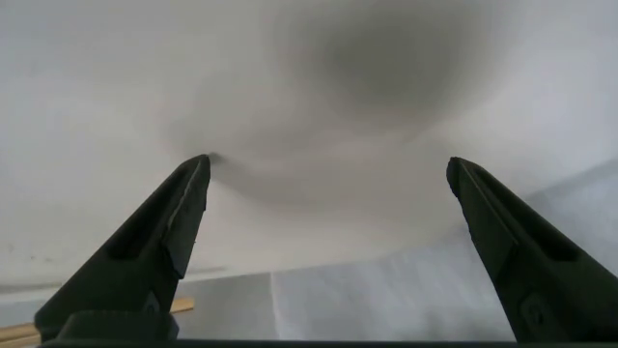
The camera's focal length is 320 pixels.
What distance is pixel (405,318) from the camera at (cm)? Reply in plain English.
The photo places pixel (405,318) at a depth of 68.5 cm.
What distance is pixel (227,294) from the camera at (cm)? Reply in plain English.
The photo places pixel (227,294) at a depth of 79.9 cm.
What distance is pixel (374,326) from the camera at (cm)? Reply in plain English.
The photo places pixel (374,326) at a depth of 72.9 cm.
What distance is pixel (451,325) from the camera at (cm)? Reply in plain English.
The photo places pixel (451,325) at a depth of 62.1 cm.
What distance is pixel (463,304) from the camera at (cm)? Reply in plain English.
The photo places pixel (463,304) at a depth of 61.2 cm.
